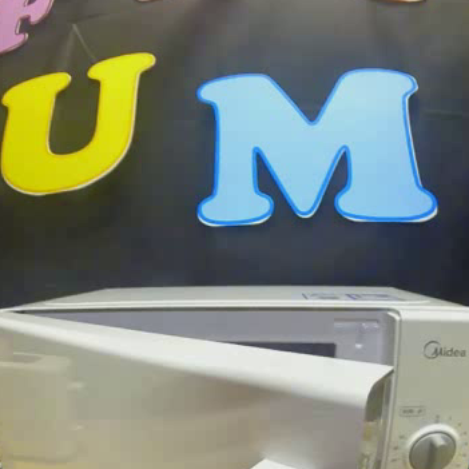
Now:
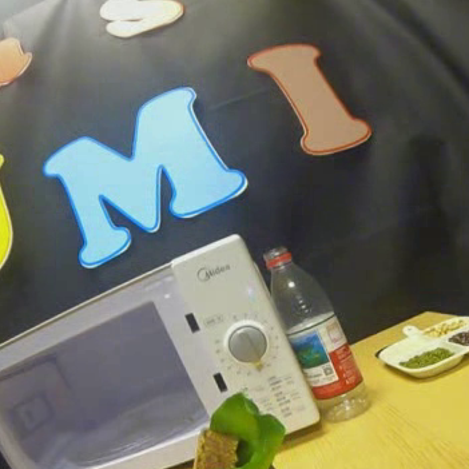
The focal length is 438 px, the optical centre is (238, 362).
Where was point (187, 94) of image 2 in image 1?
[407, 82]
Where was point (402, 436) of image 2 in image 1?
out of view
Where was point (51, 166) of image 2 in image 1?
[209, 91]
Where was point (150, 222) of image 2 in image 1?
[304, 205]
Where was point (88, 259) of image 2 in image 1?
[210, 215]
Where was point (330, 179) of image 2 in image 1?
out of view
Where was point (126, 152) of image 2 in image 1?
[309, 114]
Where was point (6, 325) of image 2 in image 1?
[69, 244]
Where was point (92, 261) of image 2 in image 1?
[214, 218]
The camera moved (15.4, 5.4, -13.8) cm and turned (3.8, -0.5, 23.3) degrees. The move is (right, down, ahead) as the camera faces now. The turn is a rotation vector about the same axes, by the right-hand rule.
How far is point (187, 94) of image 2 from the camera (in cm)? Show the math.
Match in image 1: (407, 82)
Lens distortion: too large to triangulate
Estimated depth ≈ 68.0 cm
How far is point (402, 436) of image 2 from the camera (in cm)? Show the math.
Match in image 1: out of view, so can't triangulate
Estimated depth ≈ 36.3 cm
